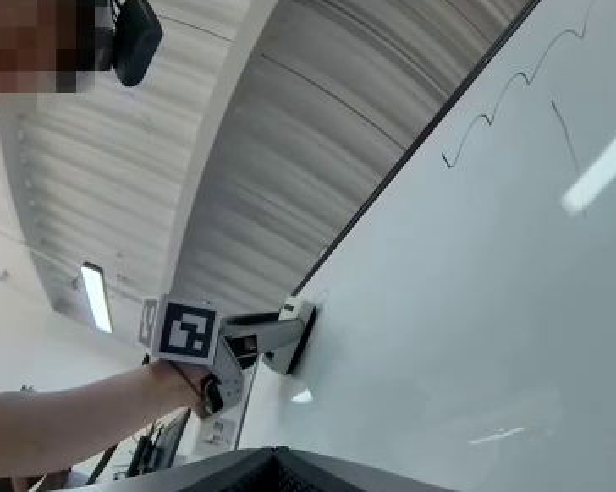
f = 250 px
Need depth of the spot at pixel <60, 229> from the camera. Report lengths in feet. Return JSON. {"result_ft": 6.1}
does the spot at pixel <48, 207> sit closer to the lens than the spot at pixel <327, 105> does
Return JSON. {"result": false}
i need the depth for the spot at pixel <281, 146>
Report lengths in feet. Return JSON. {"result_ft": 5.2}
Find the difference in distance from the camera, the spot at pixel <158, 279> versus the spot at pixel <129, 205>. Report lengths in feet. Return JSON. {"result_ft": 1.4}
what is distance of the spot at pixel <224, 125> to the camera
Report lengths in feet. Return JSON. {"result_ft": 4.9}
